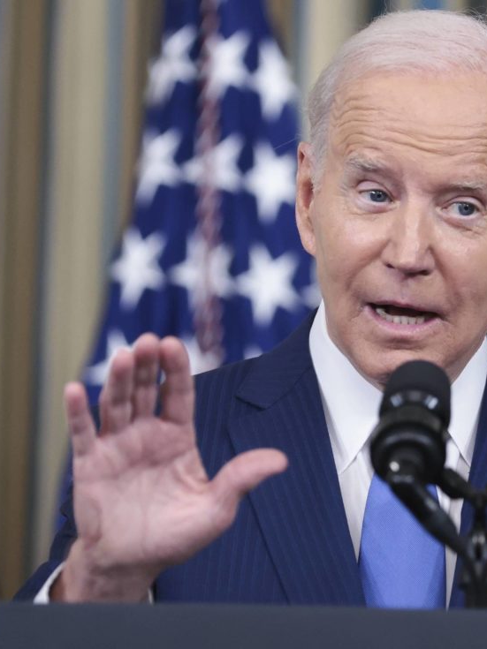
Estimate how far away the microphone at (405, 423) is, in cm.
477.3
